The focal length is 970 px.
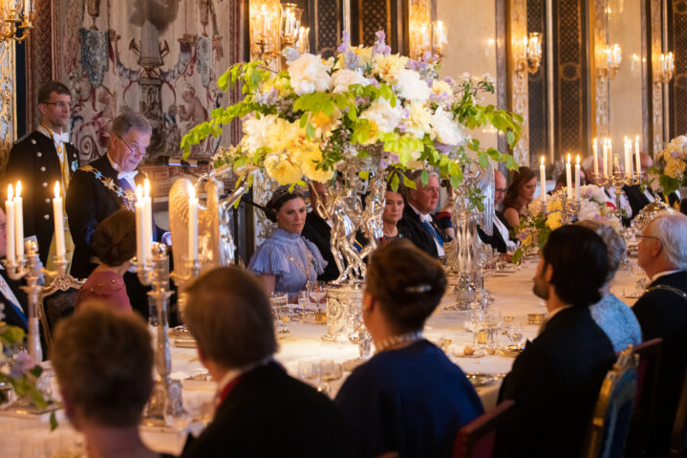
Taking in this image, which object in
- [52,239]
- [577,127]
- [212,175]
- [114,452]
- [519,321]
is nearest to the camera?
[114,452]

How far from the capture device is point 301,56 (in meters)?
3.44

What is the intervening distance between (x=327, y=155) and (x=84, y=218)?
8.52ft

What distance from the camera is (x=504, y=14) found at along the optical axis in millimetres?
12519

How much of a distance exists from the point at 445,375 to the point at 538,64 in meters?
10.7

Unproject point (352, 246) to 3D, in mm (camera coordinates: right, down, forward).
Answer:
(34, 68, 3826)

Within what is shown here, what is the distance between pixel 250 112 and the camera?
3681 mm

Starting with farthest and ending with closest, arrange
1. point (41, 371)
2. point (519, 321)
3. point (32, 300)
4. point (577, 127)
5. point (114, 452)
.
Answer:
1. point (577, 127)
2. point (519, 321)
3. point (32, 300)
4. point (41, 371)
5. point (114, 452)

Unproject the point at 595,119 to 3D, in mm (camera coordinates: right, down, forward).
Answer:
(3761, -1624, 14512)

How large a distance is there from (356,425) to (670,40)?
1536 centimetres

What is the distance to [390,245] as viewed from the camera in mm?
2586

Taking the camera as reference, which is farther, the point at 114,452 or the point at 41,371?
the point at 41,371

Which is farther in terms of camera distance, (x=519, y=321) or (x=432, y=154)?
(x=519, y=321)

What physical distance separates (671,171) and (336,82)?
385 cm

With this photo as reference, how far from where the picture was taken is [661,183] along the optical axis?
6660mm

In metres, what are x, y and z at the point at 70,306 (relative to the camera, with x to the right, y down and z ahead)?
(-1.13, 0.32, 4.04)

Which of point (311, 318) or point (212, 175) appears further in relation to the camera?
point (311, 318)

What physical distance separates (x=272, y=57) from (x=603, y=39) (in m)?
7.59

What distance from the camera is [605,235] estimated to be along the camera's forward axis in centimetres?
326

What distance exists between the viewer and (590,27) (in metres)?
14.5

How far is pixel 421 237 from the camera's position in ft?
23.4

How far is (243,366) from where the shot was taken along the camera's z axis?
6.57 ft

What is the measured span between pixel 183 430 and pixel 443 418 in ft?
2.19
